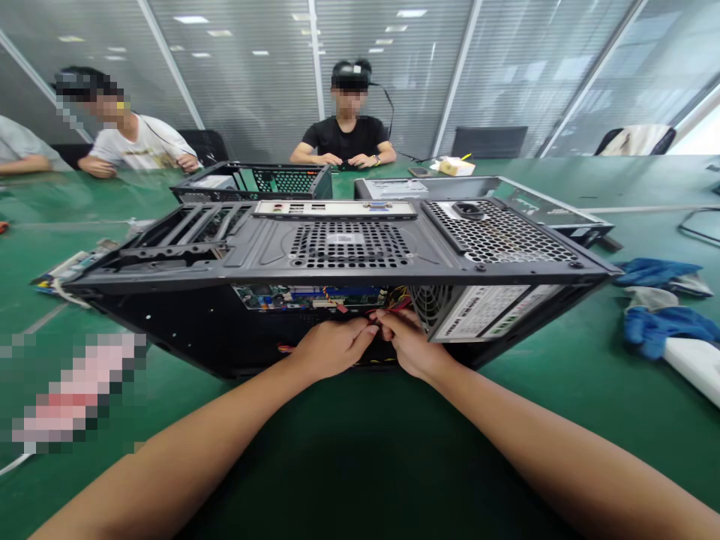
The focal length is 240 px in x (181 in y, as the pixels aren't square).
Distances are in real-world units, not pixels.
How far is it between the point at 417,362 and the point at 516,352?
0.662 ft

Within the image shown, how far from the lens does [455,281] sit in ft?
0.51

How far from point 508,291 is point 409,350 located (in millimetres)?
165

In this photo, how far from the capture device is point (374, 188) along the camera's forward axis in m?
0.58

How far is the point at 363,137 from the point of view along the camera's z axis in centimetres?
135.9

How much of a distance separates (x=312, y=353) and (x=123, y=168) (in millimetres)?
2154

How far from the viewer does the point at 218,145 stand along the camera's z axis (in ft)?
5.35

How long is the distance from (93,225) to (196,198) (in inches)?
17.17

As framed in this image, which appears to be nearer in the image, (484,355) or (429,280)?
(429,280)

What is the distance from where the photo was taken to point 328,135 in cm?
135.3

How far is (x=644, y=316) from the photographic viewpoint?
0.42m

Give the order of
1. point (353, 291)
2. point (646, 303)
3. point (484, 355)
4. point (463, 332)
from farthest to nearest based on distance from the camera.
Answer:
point (646, 303) > point (353, 291) > point (484, 355) > point (463, 332)

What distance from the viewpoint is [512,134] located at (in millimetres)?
1551

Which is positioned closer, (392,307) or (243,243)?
(243,243)

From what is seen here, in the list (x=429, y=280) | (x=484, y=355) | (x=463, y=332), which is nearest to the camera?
(x=429, y=280)

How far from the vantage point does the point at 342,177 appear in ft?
3.97

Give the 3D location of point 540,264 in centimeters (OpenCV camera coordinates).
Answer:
(12.1, -0.5, 16.8)

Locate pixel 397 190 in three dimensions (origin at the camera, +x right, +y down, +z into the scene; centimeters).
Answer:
(8.7, -25.4, 58.6)

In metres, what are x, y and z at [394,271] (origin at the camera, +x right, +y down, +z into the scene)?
(0.022, 0.002, 0.156)

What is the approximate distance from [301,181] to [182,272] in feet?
2.37

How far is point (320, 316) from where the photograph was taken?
42.2 centimetres

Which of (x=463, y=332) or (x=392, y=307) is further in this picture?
(x=392, y=307)

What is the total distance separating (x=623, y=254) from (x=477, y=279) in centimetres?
76.6
